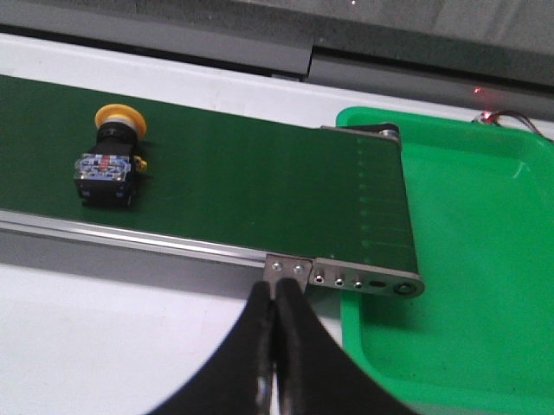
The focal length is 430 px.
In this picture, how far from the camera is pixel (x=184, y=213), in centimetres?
approx. 31.5 centimetres
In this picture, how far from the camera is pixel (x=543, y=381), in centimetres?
approx. 32.8 centimetres
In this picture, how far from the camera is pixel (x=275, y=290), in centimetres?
approx. 10.6 centimetres
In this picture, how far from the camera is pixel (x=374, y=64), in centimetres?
approx. 56.3 centimetres
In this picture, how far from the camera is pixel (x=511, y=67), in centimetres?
approx. 53.1 centimetres
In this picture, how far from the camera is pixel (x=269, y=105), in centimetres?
approx. 54.1 centimetres
